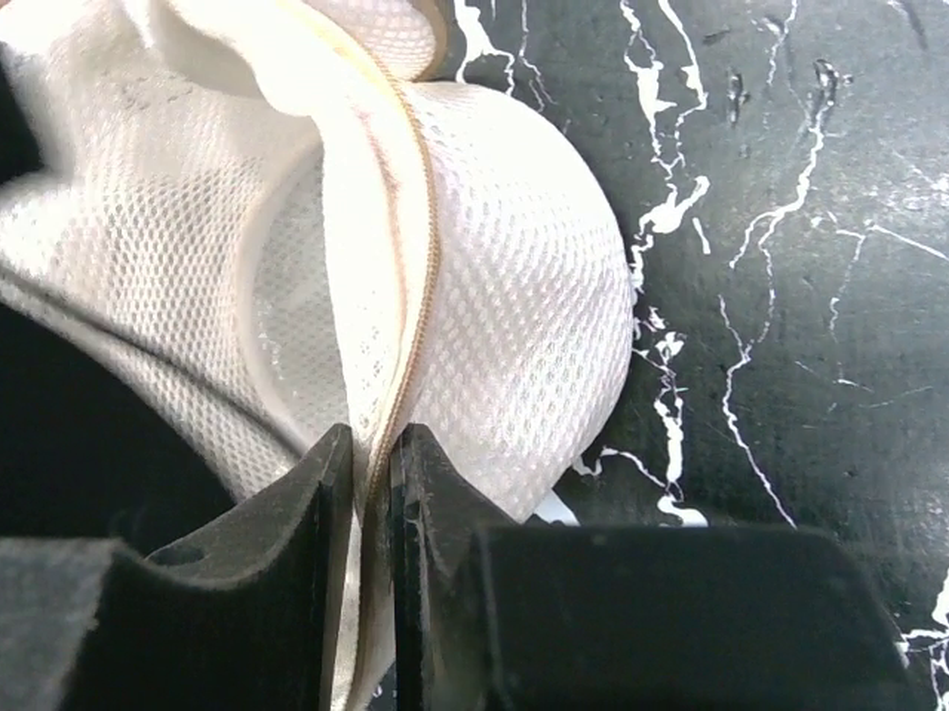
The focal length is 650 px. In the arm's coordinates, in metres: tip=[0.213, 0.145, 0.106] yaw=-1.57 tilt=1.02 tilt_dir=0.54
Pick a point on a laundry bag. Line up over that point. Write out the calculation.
Laundry bag: at (229, 251)
Where the gripper would land: (553, 400)
Gap right in the image ≈ -0.073 m
Gap up in the image ≈ 0.049 m
Image right, in the arm's axes = (cos(yaw), sin(yaw)) = (cos(-1.57), sin(-1.57)) = (0.001, -1.000)
Image up, in the arm's axes = (-sin(yaw), cos(yaw)) = (1.000, 0.001)
Move = gap right · image right + gap up · image up = -0.073 · (0.001, -1.000) + 0.049 · (1.000, 0.001) = (0.049, 0.073) m
Goal = tip + move = (0.213, 0.145) + (0.049, 0.073) = (0.262, 0.218) m
Distance to move = √(0.049² + 0.073²) = 0.088 m
Lined up to begin with (within 0.02 m)? 0.088 ≥ 0.02, so no
